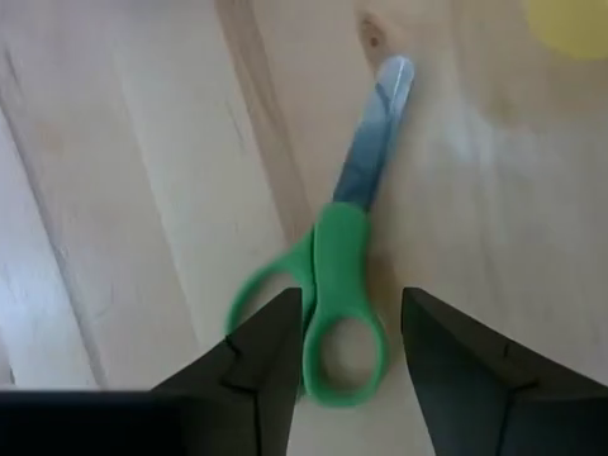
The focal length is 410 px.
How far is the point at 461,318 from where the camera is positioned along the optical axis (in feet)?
0.277

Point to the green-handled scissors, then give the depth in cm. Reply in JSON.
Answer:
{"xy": [338, 272], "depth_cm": 13.1}

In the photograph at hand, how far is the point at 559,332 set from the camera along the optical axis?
12.3cm

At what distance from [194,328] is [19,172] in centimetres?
9.7

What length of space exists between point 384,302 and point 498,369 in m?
0.073

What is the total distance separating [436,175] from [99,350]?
143 mm

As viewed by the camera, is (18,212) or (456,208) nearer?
(456,208)

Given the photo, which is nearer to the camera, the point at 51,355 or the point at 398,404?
the point at 398,404

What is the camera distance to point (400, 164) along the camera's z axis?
132 millimetres

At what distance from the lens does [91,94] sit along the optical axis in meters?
0.159

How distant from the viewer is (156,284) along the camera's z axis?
0.511ft

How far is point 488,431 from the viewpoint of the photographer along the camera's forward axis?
0.062 meters

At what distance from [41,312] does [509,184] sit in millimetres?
183

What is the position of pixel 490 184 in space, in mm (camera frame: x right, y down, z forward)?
(58, -14, 126)

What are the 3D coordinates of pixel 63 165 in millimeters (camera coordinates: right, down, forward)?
(-94, -25, 163)

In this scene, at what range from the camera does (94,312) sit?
16.3 centimetres

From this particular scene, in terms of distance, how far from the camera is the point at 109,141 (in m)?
0.158
